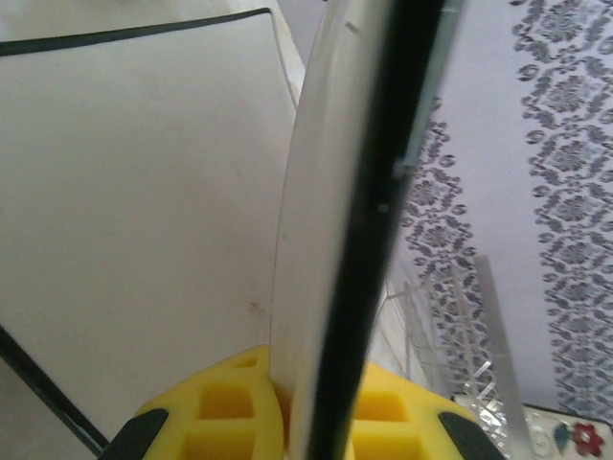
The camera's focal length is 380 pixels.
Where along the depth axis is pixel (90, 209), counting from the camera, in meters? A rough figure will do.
0.12 meters
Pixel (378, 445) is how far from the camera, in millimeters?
59 millimeters
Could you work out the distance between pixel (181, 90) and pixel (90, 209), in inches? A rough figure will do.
3 inches
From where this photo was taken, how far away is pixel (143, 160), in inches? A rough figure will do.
6 inches
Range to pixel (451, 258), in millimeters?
438 millimeters
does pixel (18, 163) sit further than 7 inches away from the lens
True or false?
false
